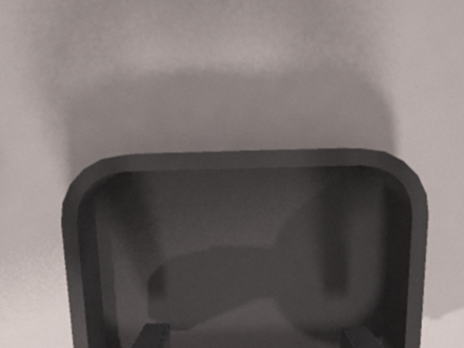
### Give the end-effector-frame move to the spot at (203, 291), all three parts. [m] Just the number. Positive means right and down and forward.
[-0.020, -0.014, 0.014]

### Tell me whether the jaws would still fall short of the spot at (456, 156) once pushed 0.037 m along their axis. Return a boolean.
false

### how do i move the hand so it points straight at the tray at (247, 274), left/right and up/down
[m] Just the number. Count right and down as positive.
[-0.002, -0.021]

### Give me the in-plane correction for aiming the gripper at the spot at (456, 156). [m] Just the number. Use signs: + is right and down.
[0.079, -0.069]

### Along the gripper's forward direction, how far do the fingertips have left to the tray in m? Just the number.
0.014

